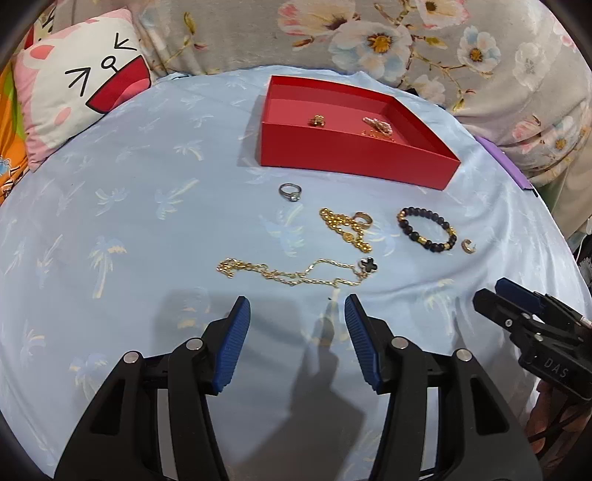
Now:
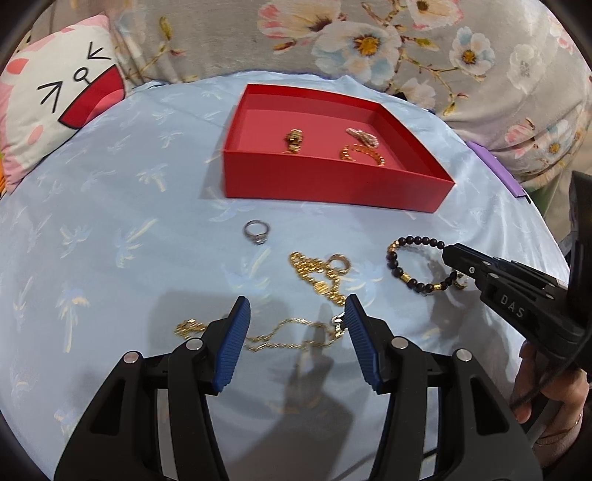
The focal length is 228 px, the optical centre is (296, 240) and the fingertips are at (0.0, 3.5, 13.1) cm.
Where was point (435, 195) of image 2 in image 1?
[443, 173]
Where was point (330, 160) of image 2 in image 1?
[353, 135]
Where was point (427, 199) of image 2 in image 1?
[436, 178]
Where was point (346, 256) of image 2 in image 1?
[368, 214]
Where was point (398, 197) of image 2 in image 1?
[411, 173]
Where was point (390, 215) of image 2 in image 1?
[405, 188]
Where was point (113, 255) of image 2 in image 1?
[154, 209]
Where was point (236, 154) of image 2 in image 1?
[274, 126]
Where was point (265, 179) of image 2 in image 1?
[296, 150]
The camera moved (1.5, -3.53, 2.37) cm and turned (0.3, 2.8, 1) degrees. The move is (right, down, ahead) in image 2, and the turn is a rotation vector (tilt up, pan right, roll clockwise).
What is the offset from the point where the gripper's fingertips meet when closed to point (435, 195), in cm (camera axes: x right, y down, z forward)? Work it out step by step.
Match in image 1: (443, 173)
Lens distortion: too large to triangulate
Depth by eye ≈ 21.5 cm
Right of the camera ≈ 15.4 cm
Down from the camera ≈ -4.9 cm
From the fingertips = (right, down, depth) − fingertips = (15.4, -4.9, 21.5) − (0.0, 3.5, 13.1) = (15.4, -8.4, 8.4) cm
Between the fingers? no
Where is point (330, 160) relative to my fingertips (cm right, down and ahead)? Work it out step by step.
Match in image 1: (353, 135)
Lens distortion: too large to triangulate
Depth by eye ≈ 17.6 cm
Right of the camera ≈ 2.8 cm
Down from the camera ≈ -6.5 cm
From the fingertips = (right, down, depth) − fingertips = (2.8, -6.5, 17.6) − (0.0, 3.5, 13.1) = (2.8, -10.0, 4.5) cm
Between the fingers? no
